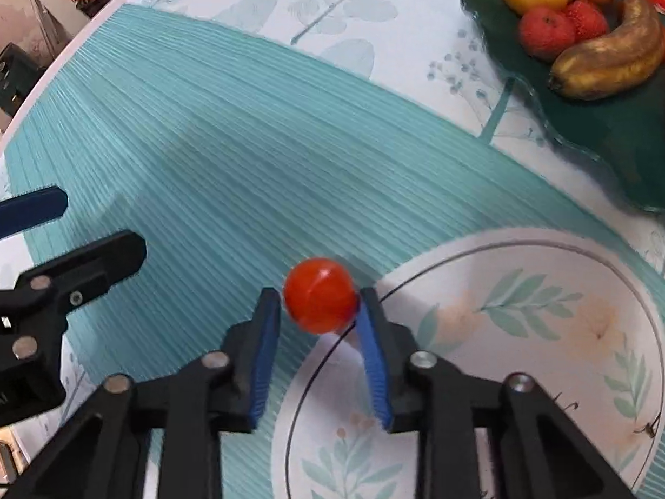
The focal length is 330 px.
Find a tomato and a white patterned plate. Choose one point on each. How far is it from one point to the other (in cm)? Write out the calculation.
Tomato: pixel (320, 296), depth ≈ 10.8 cm
White patterned plate: pixel (546, 303), depth ≈ 11.2 cm
Gap in the image plane ≈ 9.7 cm
Depth gap = 11.2 - 10.8 = 0.4 cm
Distance = √(gap in the image plane² + depth gap²) = √(9.7² + 0.4²) = 9.7 cm
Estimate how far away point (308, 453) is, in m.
0.111
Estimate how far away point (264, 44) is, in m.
0.194
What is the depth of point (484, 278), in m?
0.123
